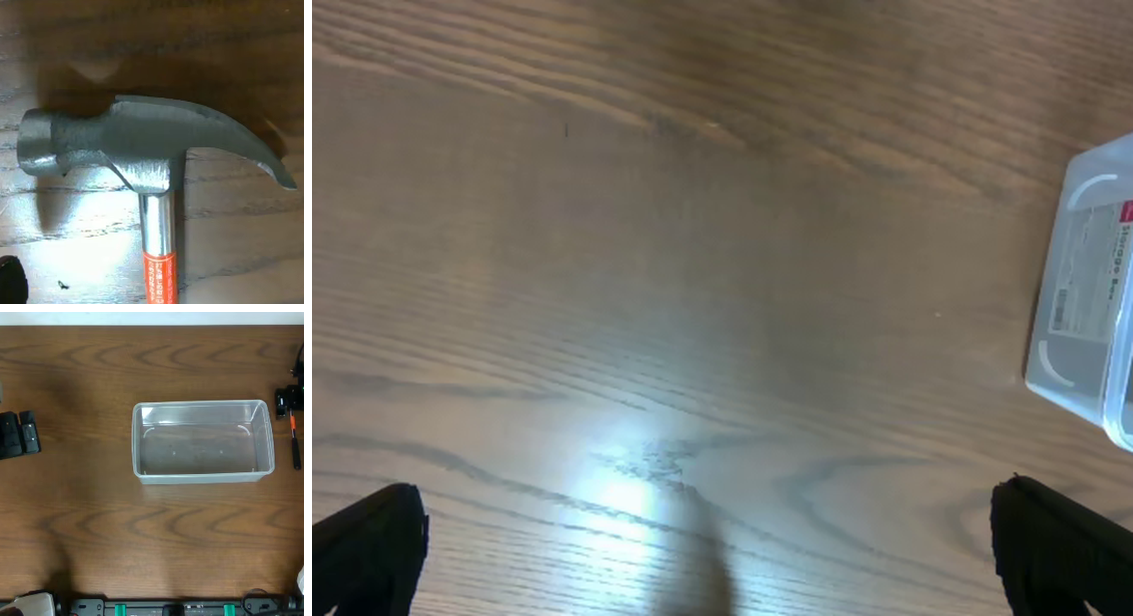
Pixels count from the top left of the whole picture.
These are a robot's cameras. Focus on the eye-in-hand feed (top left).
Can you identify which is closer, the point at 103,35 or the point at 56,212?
the point at 103,35

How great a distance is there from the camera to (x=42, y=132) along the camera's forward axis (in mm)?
80

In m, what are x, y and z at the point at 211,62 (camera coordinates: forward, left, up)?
(0.083, -0.015, 0.022)

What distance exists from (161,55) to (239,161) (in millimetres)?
36

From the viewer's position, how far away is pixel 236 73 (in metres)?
0.083

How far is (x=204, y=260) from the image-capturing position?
111 mm

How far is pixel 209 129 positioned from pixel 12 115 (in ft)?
0.173

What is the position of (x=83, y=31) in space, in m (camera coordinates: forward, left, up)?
(0.082, 0.016, 0.029)

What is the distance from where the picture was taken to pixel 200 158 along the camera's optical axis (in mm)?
94

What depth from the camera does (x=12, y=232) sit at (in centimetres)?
11.1

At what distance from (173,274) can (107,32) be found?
6.9 centimetres

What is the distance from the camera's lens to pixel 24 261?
0.381 ft

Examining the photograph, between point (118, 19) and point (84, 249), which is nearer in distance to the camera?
point (118, 19)

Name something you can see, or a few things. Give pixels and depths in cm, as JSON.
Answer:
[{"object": "orange label", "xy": [161, 287], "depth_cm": 10.0}]

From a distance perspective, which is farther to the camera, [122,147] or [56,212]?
[56,212]

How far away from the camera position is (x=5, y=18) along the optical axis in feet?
0.269

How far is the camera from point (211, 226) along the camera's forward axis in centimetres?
10.5

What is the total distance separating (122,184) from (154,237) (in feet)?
0.061
